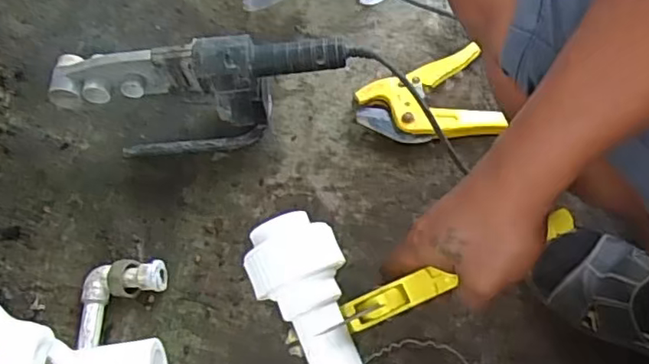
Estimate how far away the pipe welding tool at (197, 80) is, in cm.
68.6
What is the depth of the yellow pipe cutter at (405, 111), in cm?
74.1
